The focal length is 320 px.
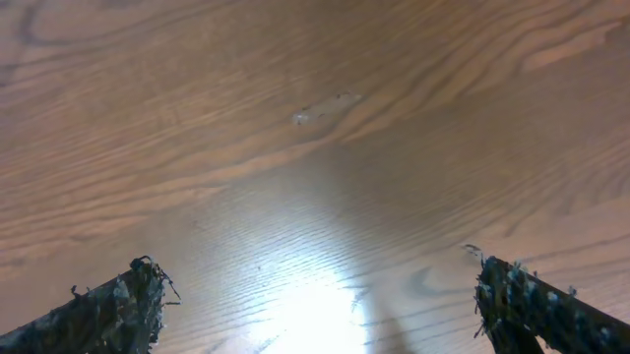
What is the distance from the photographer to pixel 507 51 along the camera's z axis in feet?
1.19

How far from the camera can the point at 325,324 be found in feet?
1.32

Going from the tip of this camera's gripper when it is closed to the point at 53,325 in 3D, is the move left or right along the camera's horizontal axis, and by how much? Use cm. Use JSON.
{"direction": "left", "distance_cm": 4.9}

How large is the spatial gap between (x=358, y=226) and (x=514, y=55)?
26.7 centimetres

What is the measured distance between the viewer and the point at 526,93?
0.37m

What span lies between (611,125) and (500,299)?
0.43 metres

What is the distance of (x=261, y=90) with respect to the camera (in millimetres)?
369

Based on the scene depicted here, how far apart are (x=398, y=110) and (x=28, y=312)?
1.709ft

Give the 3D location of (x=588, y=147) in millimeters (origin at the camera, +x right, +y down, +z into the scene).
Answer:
(327, -34, 375)

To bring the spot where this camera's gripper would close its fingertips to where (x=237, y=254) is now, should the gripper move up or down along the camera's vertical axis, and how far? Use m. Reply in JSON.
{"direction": "down", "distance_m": 0.061}

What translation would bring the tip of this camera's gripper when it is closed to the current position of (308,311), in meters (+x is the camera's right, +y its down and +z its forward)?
(-0.004, 0.135, 0.305)

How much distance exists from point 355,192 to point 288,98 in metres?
0.14

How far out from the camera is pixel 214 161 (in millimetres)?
378

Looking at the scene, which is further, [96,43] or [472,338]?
[472,338]

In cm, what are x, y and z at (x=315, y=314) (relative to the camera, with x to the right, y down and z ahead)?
(0.4, 17.4, 40.0)

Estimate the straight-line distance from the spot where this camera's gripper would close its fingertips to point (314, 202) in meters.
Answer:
0.29

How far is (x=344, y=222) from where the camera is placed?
1.267ft

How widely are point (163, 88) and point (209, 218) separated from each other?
16.2cm

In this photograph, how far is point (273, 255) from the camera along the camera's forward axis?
0.39 m

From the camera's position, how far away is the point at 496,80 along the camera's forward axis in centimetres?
36.7

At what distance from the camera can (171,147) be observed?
37.6cm

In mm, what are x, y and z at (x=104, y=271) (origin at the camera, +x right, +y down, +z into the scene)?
(-257, 120, 393)

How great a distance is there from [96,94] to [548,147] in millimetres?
535

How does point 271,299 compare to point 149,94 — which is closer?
point 149,94
